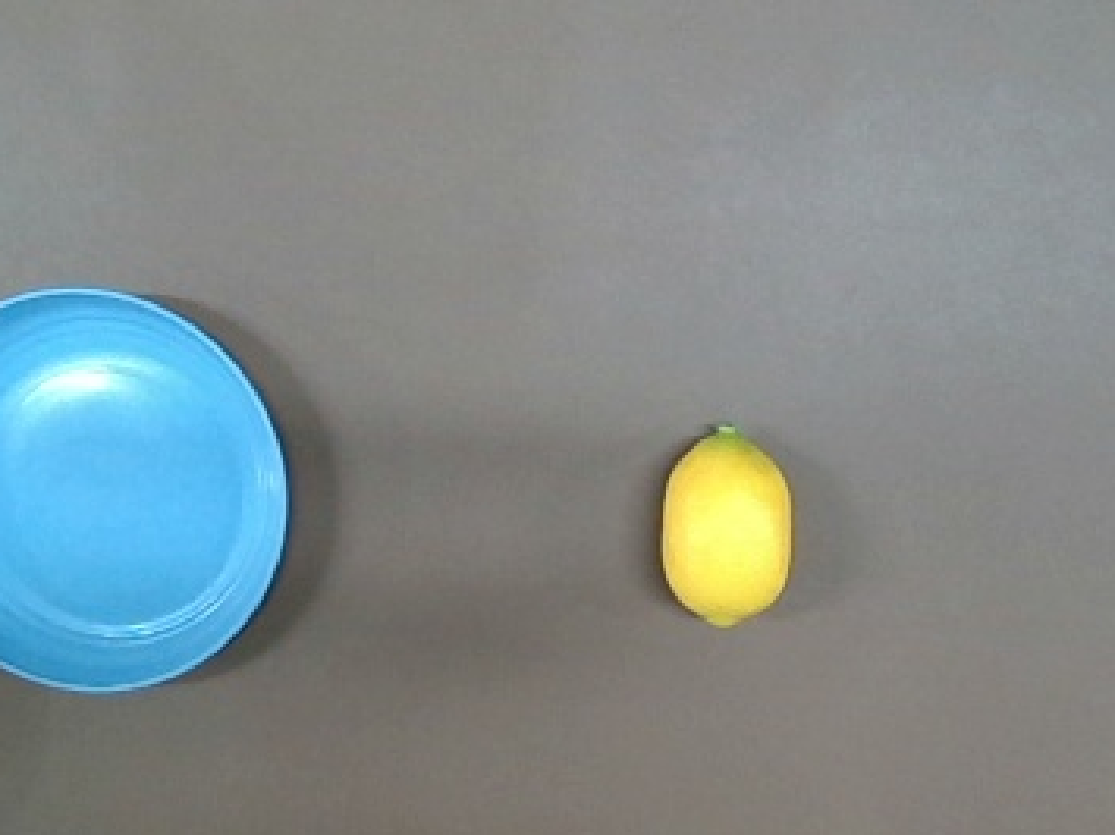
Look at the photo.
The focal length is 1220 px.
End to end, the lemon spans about 93 mm.
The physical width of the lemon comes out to 61 mm.
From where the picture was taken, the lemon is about 537 mm away.
